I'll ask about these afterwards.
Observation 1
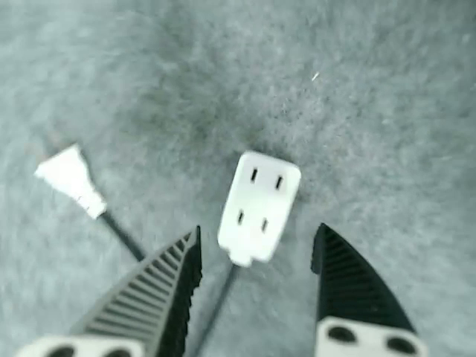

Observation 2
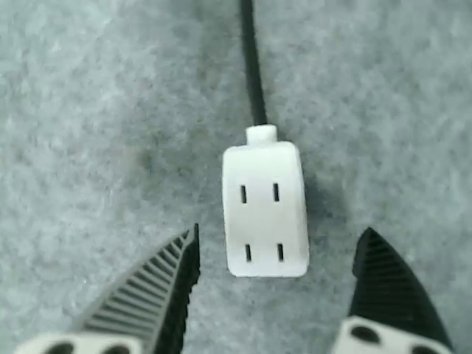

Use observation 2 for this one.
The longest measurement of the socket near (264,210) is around 2 inches.
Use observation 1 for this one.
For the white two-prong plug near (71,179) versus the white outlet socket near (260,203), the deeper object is the white two-prong plug.
